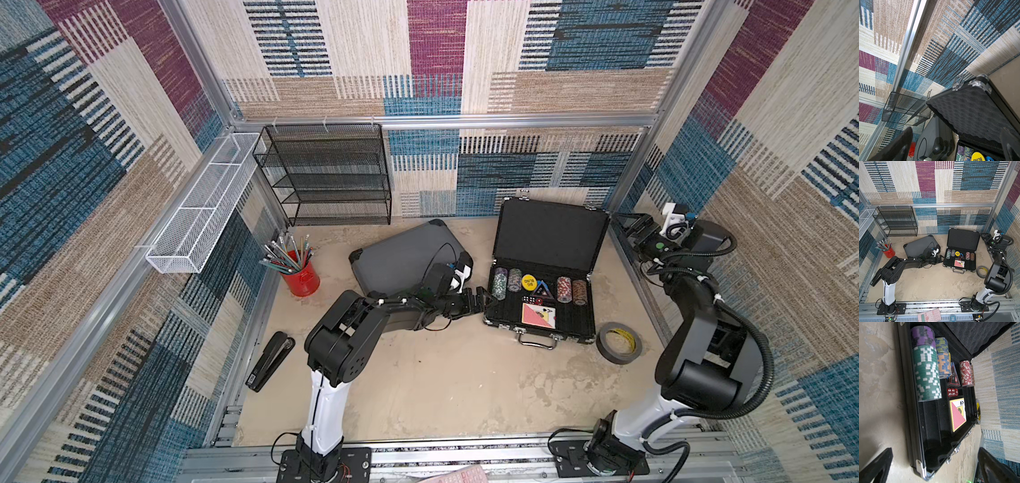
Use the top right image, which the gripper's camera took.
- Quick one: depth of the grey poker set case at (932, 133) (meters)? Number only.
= 0.500
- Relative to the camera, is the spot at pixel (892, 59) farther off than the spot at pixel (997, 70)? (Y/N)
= Y
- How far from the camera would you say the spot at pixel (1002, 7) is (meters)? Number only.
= 0.238
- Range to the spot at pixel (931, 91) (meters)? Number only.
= 0.694
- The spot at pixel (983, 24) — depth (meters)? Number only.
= 0.286
